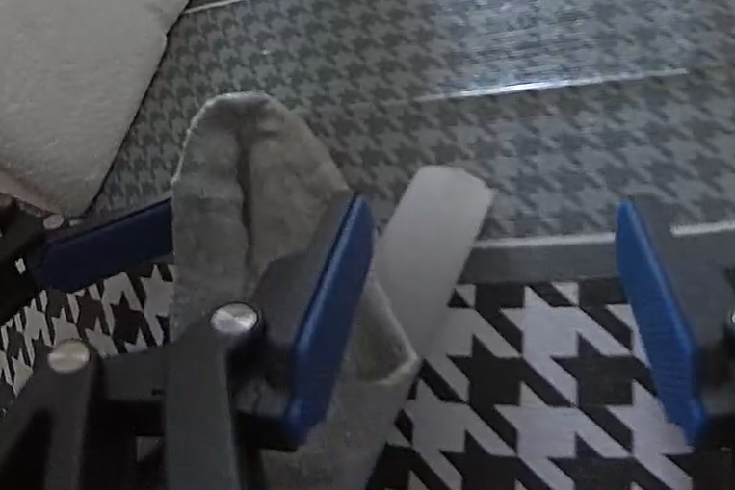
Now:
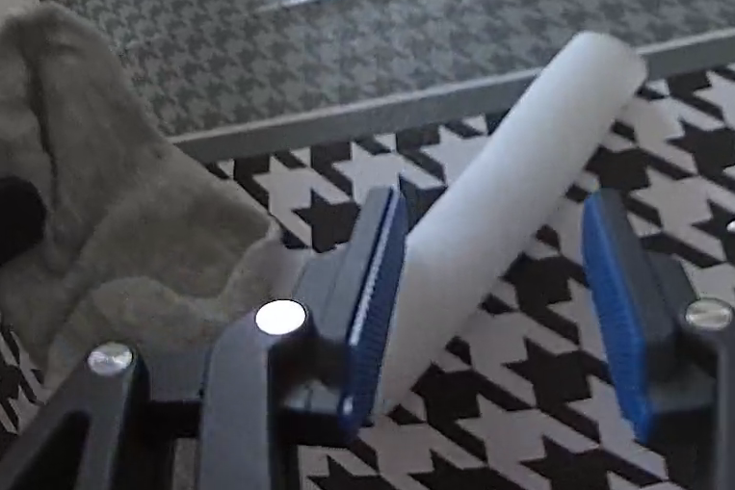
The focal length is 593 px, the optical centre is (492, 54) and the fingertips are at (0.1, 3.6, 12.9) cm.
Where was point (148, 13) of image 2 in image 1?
[289, 79]
